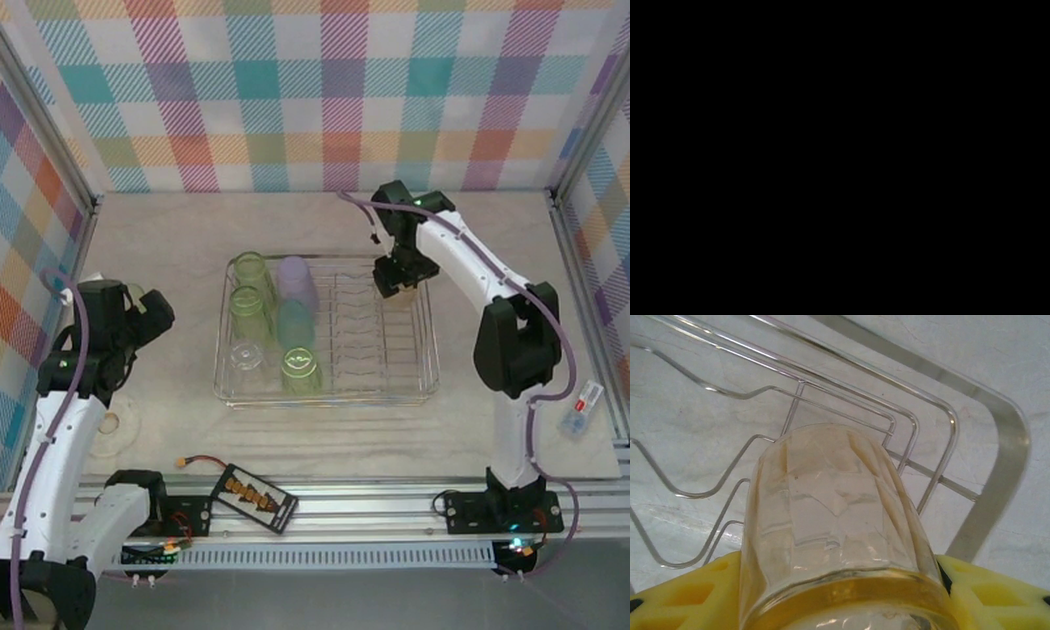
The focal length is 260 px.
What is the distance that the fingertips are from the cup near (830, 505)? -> roughly 33 mm
